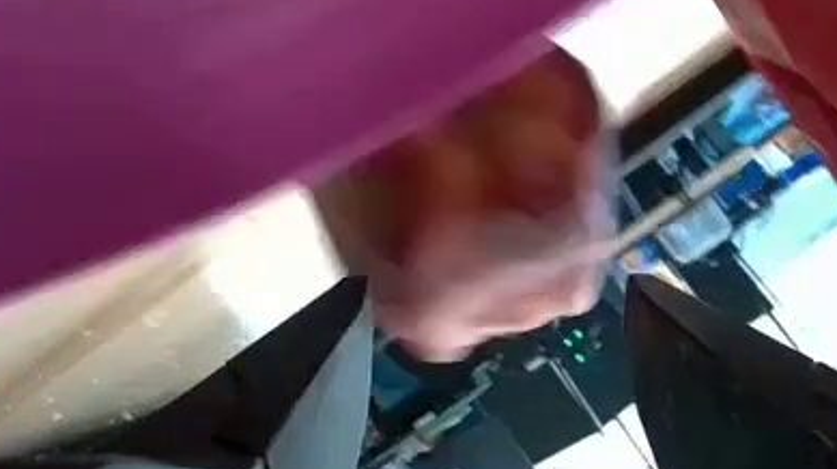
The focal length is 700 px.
The Euclidean distance from the gripper fingertips to the bun at <474, 220> is 0.017 meters.
